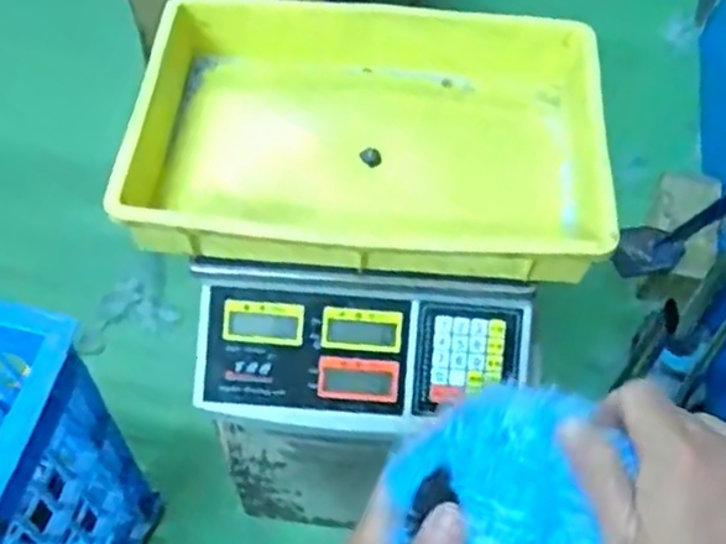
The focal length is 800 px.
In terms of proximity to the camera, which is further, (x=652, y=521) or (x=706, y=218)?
(x=706, y=218)

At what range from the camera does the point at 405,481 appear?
395 millimetres

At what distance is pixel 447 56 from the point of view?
2.327ft

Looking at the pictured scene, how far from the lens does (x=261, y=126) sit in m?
0.654

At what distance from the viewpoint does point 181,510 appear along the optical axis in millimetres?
1057

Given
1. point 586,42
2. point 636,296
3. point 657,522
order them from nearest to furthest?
point 657,522 → point 586,42 → point 636,296

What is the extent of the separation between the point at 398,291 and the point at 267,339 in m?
0.110

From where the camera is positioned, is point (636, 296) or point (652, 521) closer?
point (652, 521)

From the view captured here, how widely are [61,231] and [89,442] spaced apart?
1256 millimetres

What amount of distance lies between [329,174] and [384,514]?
0.326 m

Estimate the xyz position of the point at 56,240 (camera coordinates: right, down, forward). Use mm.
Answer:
(-718, -73, 1898)

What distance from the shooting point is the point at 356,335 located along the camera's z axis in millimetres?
629

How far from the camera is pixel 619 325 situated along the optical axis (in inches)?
46.84

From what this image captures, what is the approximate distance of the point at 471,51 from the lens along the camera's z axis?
2.301ft

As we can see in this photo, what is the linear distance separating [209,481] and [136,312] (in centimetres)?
26.9

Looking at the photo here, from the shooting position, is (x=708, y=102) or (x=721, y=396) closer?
(x=721, y=396)

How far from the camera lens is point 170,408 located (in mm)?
1207

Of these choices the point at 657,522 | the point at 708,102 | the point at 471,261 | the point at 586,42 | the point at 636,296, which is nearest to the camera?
the point at 657,522

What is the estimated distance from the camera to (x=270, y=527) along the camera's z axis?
102.5 centimetres

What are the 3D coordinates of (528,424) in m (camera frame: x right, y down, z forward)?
(0.080, 0.074, 0.380)

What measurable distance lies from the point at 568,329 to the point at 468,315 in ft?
2.105

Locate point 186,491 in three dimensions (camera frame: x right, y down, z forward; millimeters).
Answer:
(-234, 290, 1055)

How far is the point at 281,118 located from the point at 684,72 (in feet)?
3.487
